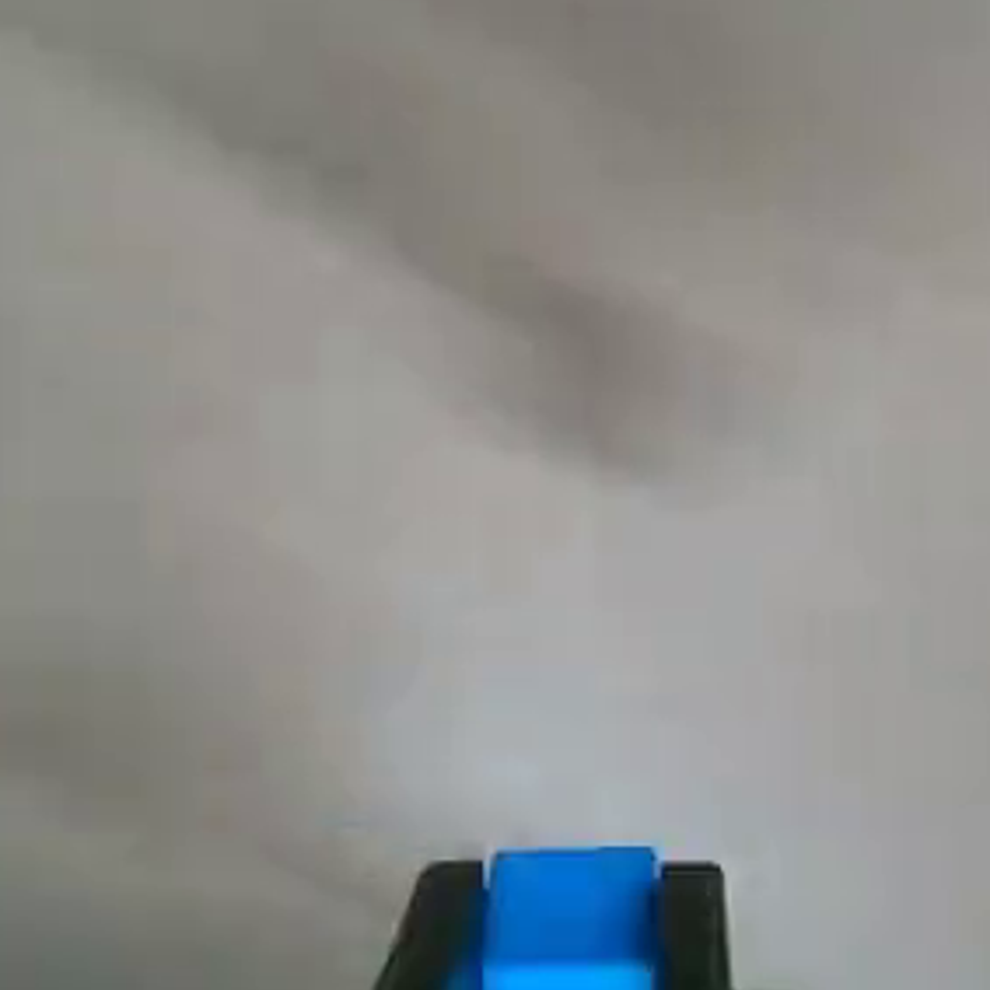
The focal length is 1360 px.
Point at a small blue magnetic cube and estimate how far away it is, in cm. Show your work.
Position in the image: (568, 974)
Opposite edges: (484, 974), (655, 974)
Apparent size = 655 - 484 = 171 px
Real size ≈ 1.6 cm
Depth = focal length * real size / apparent size = 1360 * 1.6 / 171 = 12.7 cm
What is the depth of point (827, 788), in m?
0.248
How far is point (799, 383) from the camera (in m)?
0.235
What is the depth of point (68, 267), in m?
0.225
